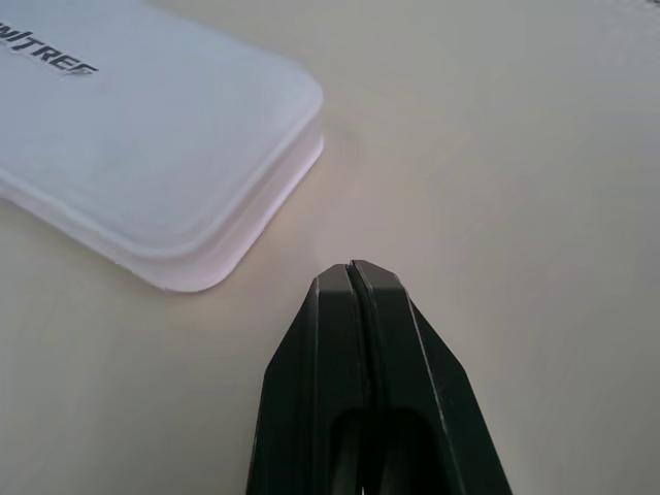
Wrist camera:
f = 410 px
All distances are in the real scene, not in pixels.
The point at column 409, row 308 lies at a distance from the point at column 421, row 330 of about 0.4cm.
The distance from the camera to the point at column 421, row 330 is 6.6cm.
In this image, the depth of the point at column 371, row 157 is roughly 14.2cm.
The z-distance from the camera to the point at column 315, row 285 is 7.7cm.
